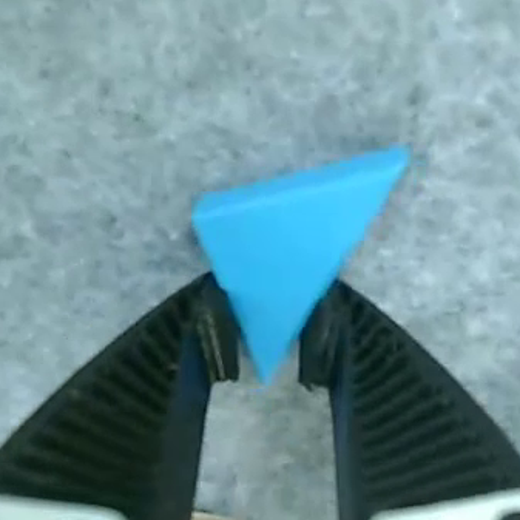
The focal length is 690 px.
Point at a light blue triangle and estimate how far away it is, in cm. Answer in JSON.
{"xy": [292, 236], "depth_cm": 10.4}
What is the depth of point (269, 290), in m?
0.109
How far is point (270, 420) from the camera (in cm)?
12.8
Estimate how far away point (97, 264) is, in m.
0.117
